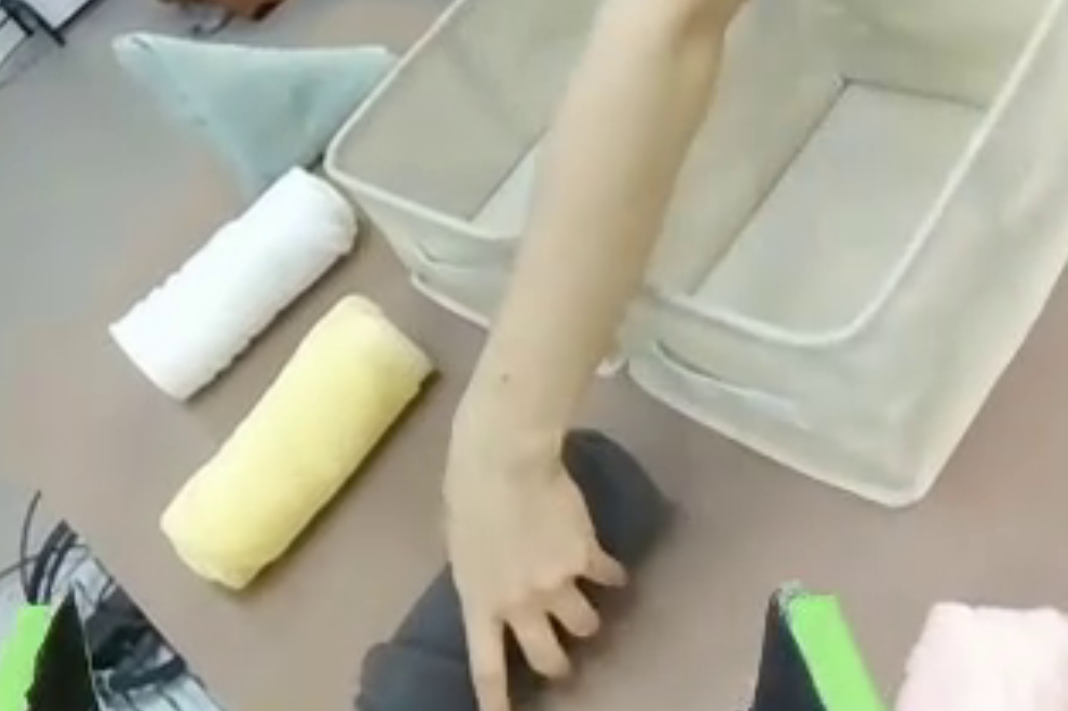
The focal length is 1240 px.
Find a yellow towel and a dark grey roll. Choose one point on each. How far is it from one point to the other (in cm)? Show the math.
Yellow towel: pixel (355, 372), depth ≈ 82.8 cm
Dark grey roll: pixel (416, 705), depth ≈ 62.9 cm
Difference across the image ≈ 16.9 cm
Depth difference = 82.8 - 62.9 = 19.9 cm
Straight-line distance = √(difference across the image² + depth difference²) = √(16.9² + 19.9²) = 26.1 cm
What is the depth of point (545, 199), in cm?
59.9
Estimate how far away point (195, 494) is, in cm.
81.9
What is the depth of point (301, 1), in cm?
331.9
